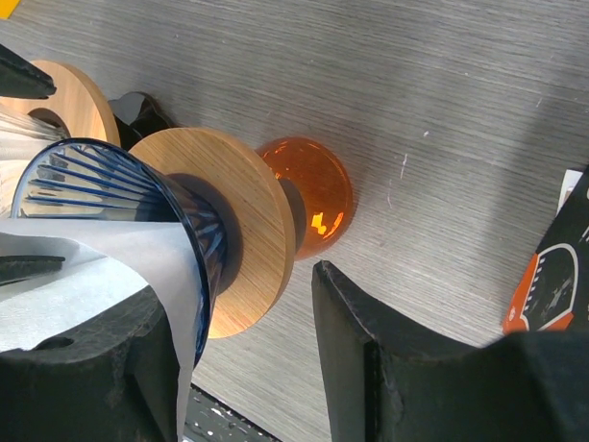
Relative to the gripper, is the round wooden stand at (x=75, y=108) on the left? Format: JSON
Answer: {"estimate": true}
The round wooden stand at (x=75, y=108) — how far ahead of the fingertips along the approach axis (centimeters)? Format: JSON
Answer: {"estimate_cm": 14.6}
